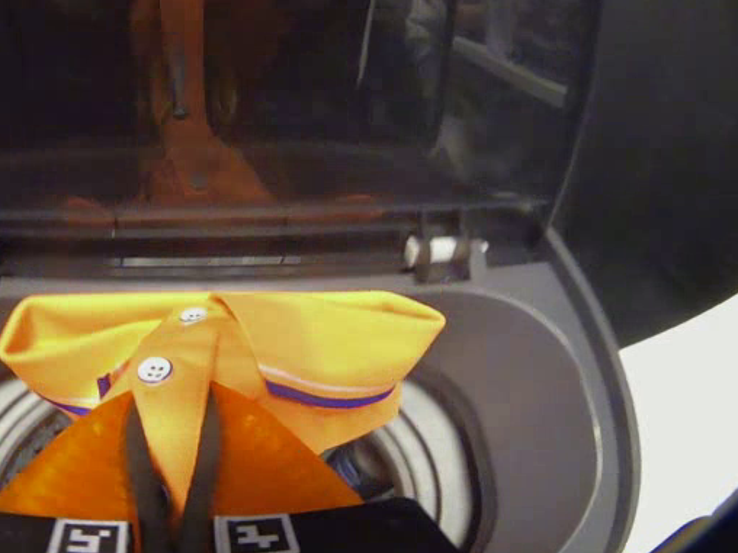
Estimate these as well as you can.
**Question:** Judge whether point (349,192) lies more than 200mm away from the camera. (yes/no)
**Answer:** Yes.

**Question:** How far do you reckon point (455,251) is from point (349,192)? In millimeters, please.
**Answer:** approx 74mm

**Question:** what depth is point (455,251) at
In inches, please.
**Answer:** It's about 10.5in away.

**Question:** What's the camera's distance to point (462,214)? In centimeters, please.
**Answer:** Estimated at 26.8cm.

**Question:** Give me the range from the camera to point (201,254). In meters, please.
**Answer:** Roughly 0.228m.

